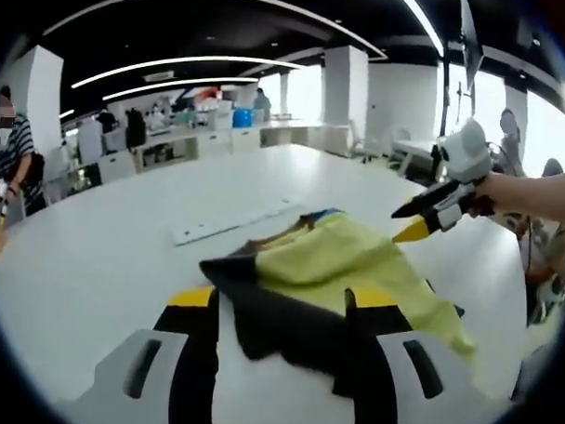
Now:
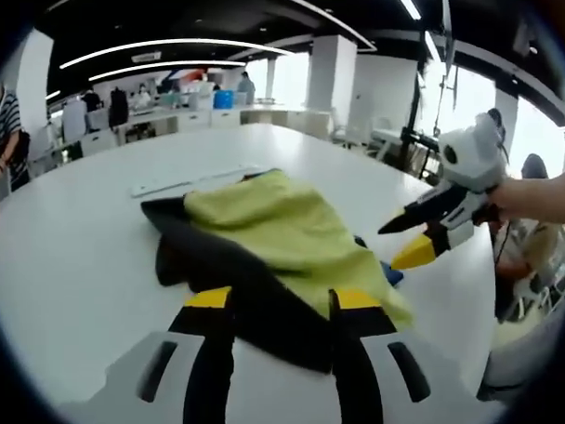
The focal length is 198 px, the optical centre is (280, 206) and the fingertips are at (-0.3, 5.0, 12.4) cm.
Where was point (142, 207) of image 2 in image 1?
[202, 268]
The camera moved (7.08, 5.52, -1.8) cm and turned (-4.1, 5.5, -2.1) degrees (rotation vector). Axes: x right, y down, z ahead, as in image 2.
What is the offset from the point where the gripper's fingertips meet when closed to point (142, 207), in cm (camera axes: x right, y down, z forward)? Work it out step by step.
Match in image 1: (202, 268)
Lens distortion: too large to triangulate
Estimated depth ~ 22.5 cm
Right of the camera ~ -19.1 cm
Down from the camera ~ 0.1 cm
From the fingertips = (right, down, depth) - fingertips = (-19.1, 0.1, 22.5) - (-0.3, 5.0, 12.4) = (-18.8, -4.9, 10.1) cm
Would closing now pinch that exact spot? no
